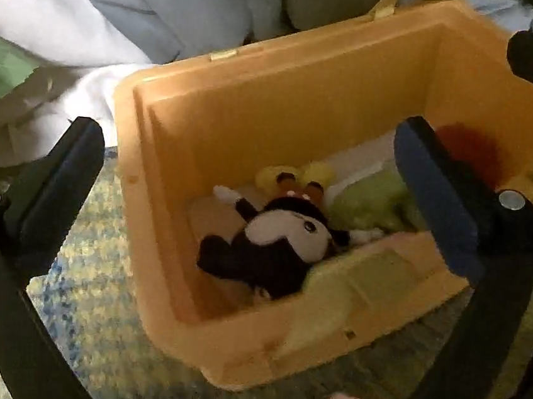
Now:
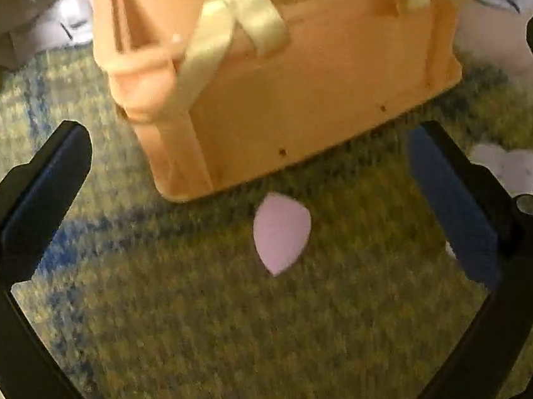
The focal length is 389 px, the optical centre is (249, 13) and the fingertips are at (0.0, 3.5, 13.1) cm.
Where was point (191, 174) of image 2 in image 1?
[243, 357]
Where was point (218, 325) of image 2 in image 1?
out of view
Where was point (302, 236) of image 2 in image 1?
out of view
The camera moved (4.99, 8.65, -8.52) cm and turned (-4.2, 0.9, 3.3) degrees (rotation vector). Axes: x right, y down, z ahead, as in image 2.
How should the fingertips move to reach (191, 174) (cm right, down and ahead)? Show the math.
Same point in image 1: (243, 357)
Lens distortion: too large to triangulate
Depth by eye ≈ 26.2 cm
Right of the camera ≈ -4.2 cm
Down from the camera ≈ 11.7 cm
From the fingertips = (right, down, depth) - fingertips = (-4.2, 11.7, 26.2) - (0.0, 3.5, 13.1) = (-4.2, 8.2, 13.1) cm
Is that point where the fingertips would close? no
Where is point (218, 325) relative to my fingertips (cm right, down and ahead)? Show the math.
Same point in image 1: out of view, so can't triangulate
Depth by eye ≈ 18.2 cm
Right of the camera ≈ -2.0 cm
Down from the camera ≈ 19.4 cm
From the fingertips = (right, down, depth) - fingertips = (-2.0, 19.4, 18.2) - (0.0, 3.5, 13.1) = (-2.0, 15.9, 5.1) cm
Is that point where the fingertips would close? no
